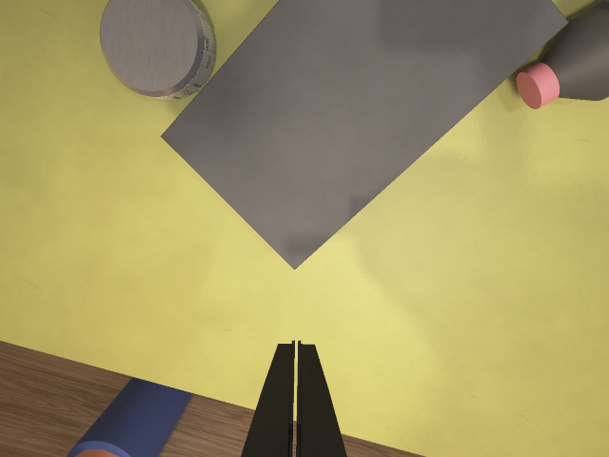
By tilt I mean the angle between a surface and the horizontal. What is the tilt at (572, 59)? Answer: Approximately 40 deg
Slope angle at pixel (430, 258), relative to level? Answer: Approximately 0 deg
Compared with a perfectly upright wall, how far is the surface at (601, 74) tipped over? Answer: Approximately 49 deg
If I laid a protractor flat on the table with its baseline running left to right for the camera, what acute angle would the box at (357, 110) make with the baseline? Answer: Approximately 44 deg
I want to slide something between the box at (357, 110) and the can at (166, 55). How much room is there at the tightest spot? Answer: Approximately 0.02 metres
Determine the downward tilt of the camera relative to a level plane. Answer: Approximately 75 deg
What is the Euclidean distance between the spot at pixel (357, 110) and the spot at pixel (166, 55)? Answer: Approximately 0.16 metres
